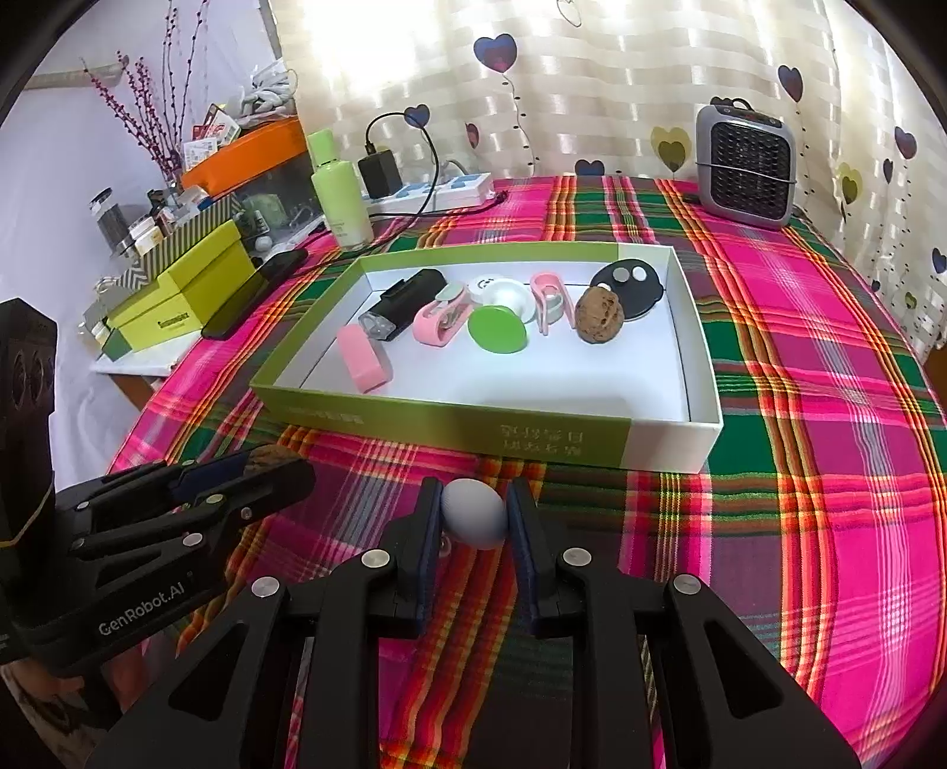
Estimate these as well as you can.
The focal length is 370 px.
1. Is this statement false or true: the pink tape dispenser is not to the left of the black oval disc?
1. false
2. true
1
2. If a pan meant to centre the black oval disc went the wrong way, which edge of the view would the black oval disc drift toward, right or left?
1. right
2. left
1
